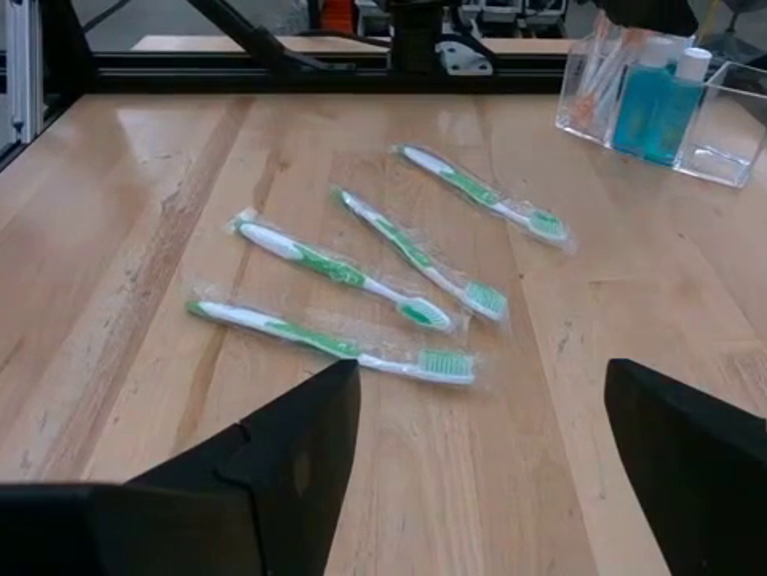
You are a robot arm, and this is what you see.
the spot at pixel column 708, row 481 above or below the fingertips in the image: below
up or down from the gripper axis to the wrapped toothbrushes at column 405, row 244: down
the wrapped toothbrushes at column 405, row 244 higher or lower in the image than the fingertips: higher
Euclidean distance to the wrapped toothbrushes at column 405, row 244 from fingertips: 10.2 in
